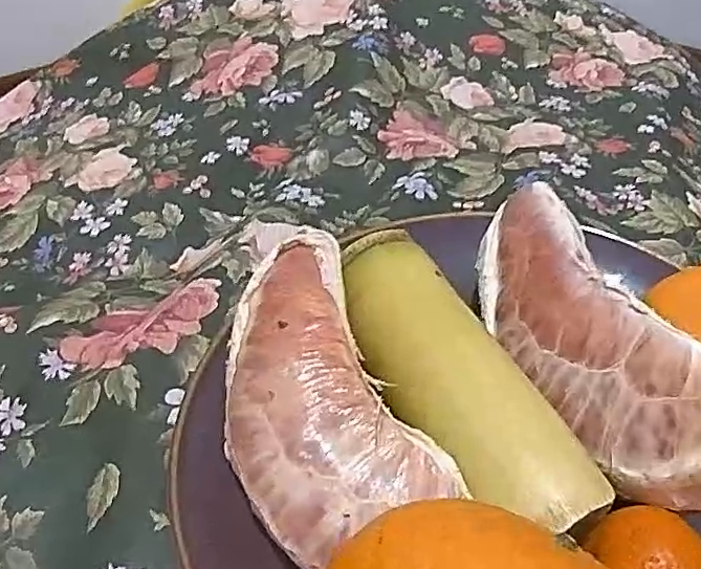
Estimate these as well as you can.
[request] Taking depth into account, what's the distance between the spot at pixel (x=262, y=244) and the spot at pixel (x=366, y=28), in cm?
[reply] approximately 23.5 cm
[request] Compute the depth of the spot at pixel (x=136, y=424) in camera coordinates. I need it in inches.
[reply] approximately 7.0 in
